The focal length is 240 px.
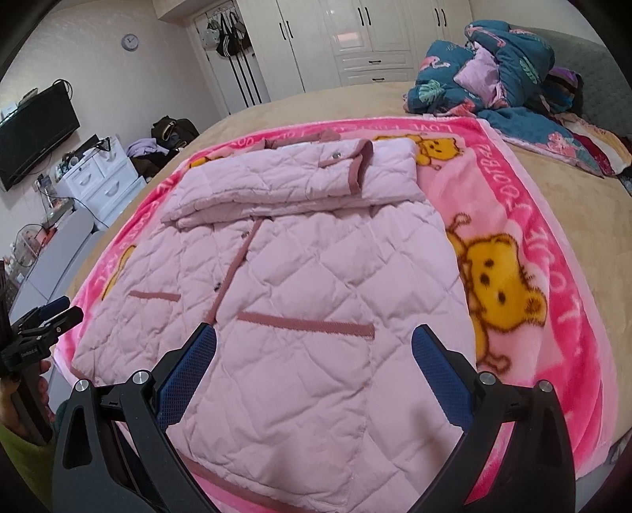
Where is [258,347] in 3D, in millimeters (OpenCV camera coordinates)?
(-53, 84, 217)

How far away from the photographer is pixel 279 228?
0.344 metres

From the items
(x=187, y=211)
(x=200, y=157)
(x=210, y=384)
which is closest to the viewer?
(x=210, y=384)

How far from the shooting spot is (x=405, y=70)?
182.6 centimetres

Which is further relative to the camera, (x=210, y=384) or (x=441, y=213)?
(x=441, y=213)

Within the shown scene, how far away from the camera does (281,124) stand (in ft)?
2.977

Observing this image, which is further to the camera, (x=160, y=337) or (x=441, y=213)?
(x=441, y=213)

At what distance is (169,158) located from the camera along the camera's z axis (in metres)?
1.571

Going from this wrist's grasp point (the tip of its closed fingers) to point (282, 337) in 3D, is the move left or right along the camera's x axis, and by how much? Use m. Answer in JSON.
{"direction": "left", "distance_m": 0.032}

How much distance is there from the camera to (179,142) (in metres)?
1.792

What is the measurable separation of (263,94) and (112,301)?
3379 mm

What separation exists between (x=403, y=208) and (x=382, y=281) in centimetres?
12.5

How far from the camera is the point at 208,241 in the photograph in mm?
375

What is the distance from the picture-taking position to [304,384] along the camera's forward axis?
0.595 feet

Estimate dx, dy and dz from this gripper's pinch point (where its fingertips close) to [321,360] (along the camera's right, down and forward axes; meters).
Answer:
(0.005, 0.051, 0.066)

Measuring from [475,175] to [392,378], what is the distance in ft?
1.348

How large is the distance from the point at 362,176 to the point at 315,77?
248.4 centimetres

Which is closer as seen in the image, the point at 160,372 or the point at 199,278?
the point at 160,372

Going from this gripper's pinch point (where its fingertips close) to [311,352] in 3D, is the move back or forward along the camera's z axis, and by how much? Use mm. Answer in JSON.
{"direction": "forward", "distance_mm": 74}

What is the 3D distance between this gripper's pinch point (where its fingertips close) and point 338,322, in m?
0.096

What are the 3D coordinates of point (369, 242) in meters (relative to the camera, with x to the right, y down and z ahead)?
(0.066, -0.019, 0.283)

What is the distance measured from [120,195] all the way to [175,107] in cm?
159.2

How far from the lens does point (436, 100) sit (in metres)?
0.621

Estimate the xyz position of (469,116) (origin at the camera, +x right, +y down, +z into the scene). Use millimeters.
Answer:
(499, -457, 556)

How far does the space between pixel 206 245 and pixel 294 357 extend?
25.4cm

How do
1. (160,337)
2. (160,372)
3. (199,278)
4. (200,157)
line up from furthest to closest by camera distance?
(200,157), (199,278), (160,337), (160,372)

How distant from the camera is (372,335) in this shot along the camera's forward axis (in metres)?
0.205
